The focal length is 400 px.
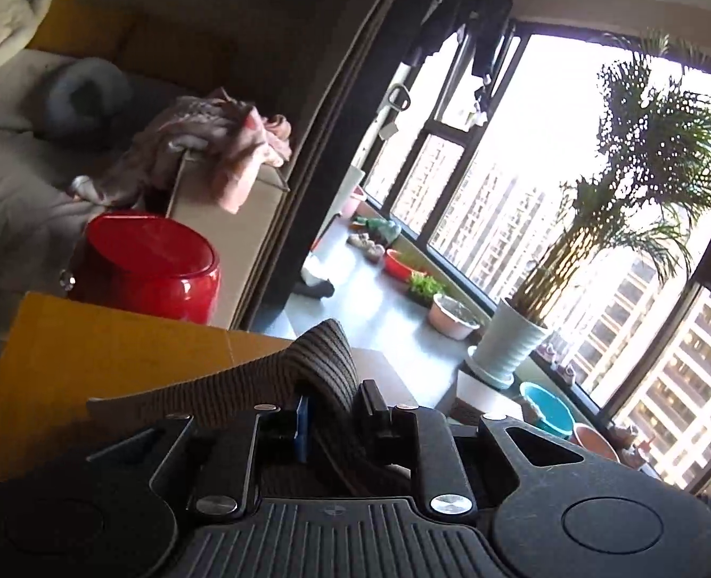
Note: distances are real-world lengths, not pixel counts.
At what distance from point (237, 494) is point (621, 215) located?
212.8 centimetres

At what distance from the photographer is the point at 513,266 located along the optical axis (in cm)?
258.5

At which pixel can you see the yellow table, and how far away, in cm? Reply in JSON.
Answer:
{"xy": [91, 356], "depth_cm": 34.4}

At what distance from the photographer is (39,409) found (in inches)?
10.07

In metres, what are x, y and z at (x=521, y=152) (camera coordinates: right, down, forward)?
(1.203, -0.976, 2.583)

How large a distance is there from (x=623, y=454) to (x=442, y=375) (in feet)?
3.432

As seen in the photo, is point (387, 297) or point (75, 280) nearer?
point (75, 280)

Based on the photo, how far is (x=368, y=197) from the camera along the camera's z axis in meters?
4.033

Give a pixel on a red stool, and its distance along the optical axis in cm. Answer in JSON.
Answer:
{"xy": [146, 260], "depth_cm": 50.4}

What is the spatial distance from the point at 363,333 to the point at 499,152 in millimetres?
1808

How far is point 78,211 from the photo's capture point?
698 mm

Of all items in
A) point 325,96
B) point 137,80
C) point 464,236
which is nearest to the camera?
point 325,96

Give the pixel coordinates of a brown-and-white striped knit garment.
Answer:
[279, 372]

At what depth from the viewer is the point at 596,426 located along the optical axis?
1.758m

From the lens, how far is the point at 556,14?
6.869 feet

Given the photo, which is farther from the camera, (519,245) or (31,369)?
(519,245)

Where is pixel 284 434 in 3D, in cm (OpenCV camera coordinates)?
(-1.8, 3.7, 9.5)

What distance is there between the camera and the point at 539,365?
2.100 metres

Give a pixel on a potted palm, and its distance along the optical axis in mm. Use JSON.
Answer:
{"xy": [507, 347], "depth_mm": 1911}

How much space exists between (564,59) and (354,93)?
6.759 feet

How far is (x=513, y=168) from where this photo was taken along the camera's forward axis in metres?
2.632
